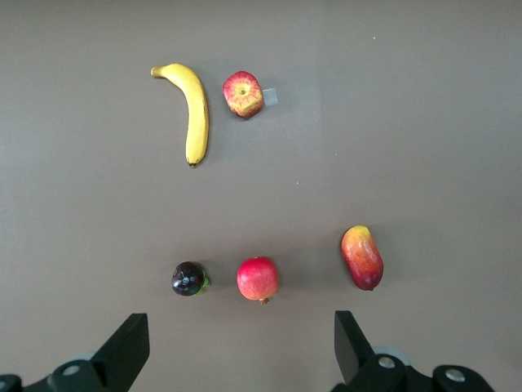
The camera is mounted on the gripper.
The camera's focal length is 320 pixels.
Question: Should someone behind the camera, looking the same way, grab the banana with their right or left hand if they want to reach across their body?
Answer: Right.

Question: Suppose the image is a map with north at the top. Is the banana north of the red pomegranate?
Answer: Yes.

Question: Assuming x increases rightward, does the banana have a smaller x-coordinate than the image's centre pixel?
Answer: Yes.

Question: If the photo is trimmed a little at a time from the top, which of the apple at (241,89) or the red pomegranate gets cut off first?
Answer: The apple.

